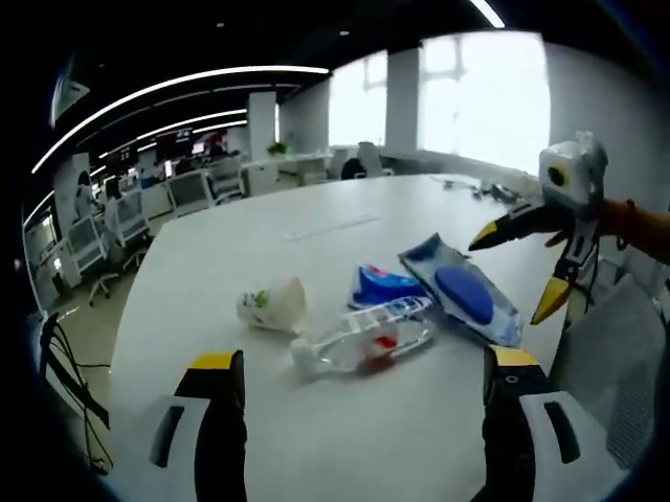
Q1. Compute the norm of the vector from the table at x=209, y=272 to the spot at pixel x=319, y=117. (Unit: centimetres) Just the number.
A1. 501

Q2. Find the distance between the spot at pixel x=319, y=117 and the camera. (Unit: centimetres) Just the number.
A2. 422

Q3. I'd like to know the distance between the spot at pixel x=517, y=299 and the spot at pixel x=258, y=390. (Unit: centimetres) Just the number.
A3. 44

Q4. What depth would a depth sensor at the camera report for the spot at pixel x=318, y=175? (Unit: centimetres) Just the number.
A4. 270

